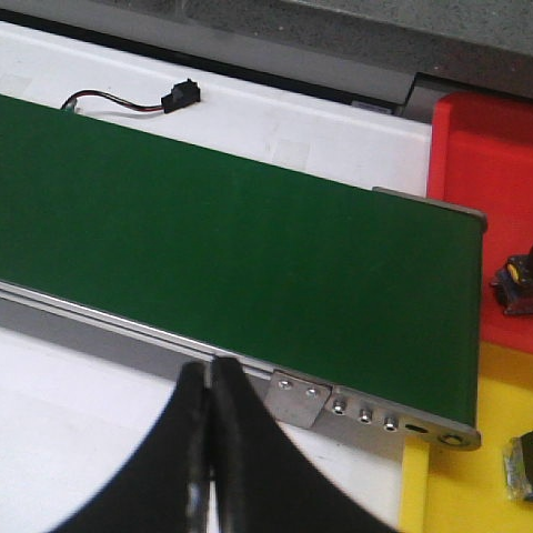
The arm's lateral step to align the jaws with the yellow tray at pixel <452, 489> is 5.7 in to the right.
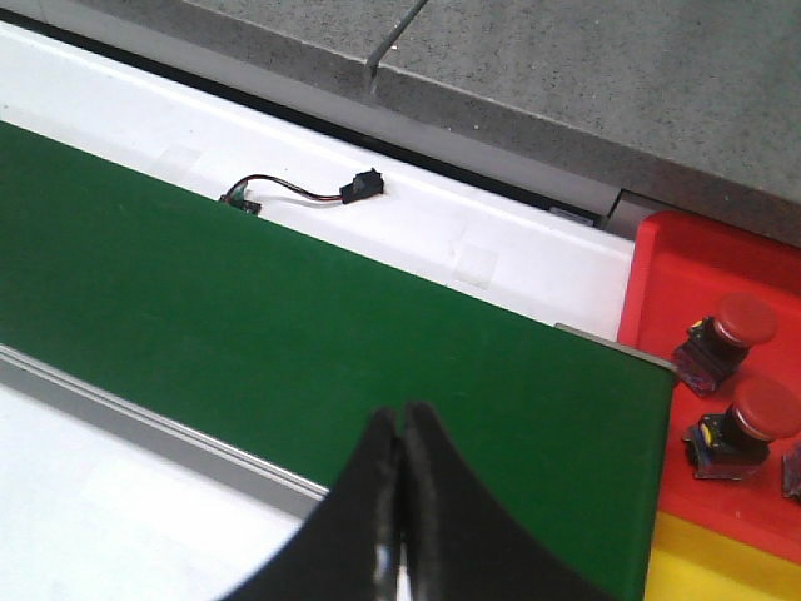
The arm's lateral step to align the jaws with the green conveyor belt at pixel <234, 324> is 4.0 in to the left.
